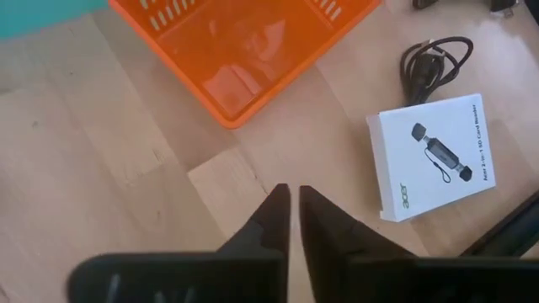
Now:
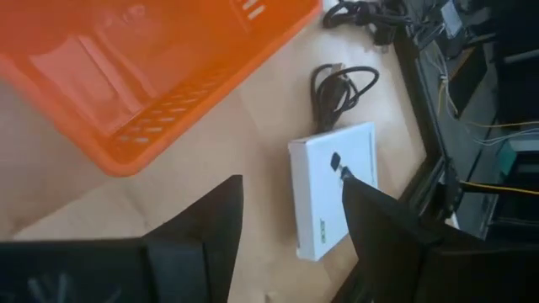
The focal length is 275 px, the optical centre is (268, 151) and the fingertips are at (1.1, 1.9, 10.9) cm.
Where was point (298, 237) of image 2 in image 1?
[380, 201]
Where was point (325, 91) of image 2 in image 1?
[414, 69]
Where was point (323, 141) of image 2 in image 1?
[401, 112]
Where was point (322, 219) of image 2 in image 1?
[403, 184]
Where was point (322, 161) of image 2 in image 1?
[400, 130]
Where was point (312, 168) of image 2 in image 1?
[386, 136]
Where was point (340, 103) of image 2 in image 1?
[434, 78]
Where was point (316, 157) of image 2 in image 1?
[390, 127]
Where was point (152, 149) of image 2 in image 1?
[248, 113]
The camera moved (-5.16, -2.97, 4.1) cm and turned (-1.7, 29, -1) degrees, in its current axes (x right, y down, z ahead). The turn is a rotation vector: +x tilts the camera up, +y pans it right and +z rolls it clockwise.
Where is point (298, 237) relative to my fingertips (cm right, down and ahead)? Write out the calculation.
In image 1: (380, 201)
Lens distortion: small
Corrected for the turn = (380, 201) rotated by (1.7, -29, 1) degrees = (234, 190)
Disparity in x = 234 - 298 = -64 px
Pixels from centre = 234 - 268 = -34 px
Depth = (focal length * move right - pixels from centre * move ahead) / disparity = (275 * (-5.16) - (-34) * 4.1) / (-64) = (-1419 - (-139.4)) / (-64) = -1279.6 / (-64) = 20.0 cm
Right of the camera = (x - centre x) * depth / focal length = (298 - 268) * 20.0 / 275 = 2.2 cm
Down from the camera = (y - centre y) * depth / focal length = (237 - 151) * 20.0 / 275 = 6.3 cm
Offset = (right, down, depth) - fingertips = (2.2, 6.3, 20.0) - (1.1, 1.9, 10.9) = (1.1, 4.4, 9.1) cm
Between the fingers? no
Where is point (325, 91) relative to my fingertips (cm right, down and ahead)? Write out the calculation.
In image 1: (414, 69)
Lens distortion: small
Corrected for the turn = (414, 69) rotated by (1.7, -29, 1) degrees = (265, 71)
Disparity in x = 265 - 325 = -60 px
Pixels from centre = 265 - 268 = -3 px
Depth = (focal length * move right - pixels from centre * move ahead) / disparity = (275 * (-5.16) - (-3) * 4.1) / (-60) = (-1419 - (-12.3)) / (-60) = -1406.7 / (-60) = 23.4 cm
Right of the camera = (x - centre x) * depth / focal length = (325 - 268) * 23.4 / 275 = 4.9 cm
Down from the camera = (y - centre y) * depth / focal length = (91 - 151) * 23.4 / 275 = -5.1 cm
Offset = (right, down, depth) - fingertips = (4.9, -5.1, 23.4) - (1.1, 1.9, 10.9) = (3.8, -7.0, 12.5) cm
Between the fingers? no
